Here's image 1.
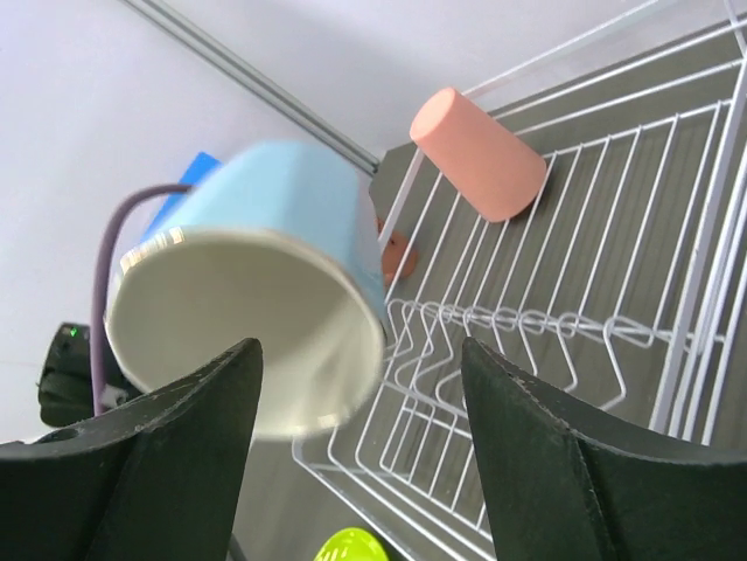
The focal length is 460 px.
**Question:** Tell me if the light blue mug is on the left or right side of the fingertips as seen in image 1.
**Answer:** left

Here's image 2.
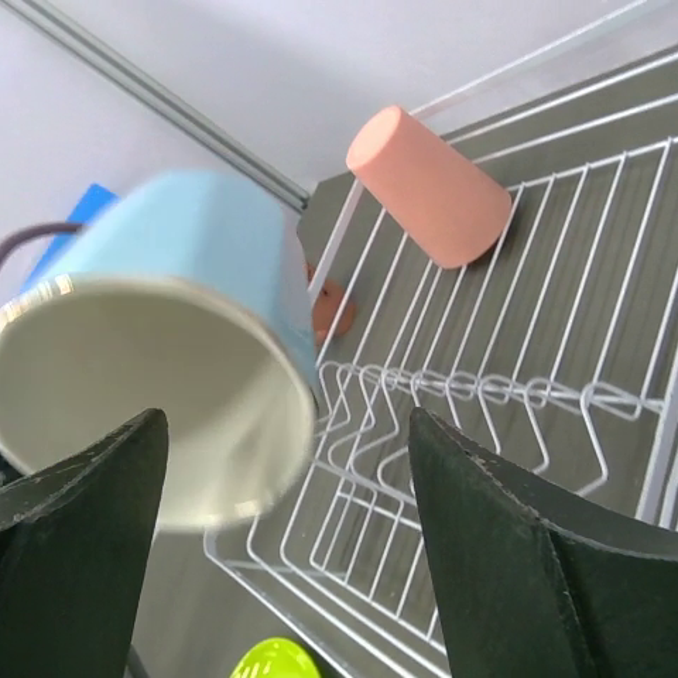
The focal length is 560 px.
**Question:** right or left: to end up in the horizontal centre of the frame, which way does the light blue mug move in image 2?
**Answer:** right

